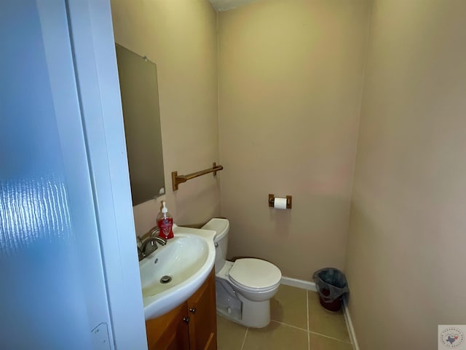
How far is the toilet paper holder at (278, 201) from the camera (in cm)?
189.2
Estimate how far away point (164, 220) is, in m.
1.10
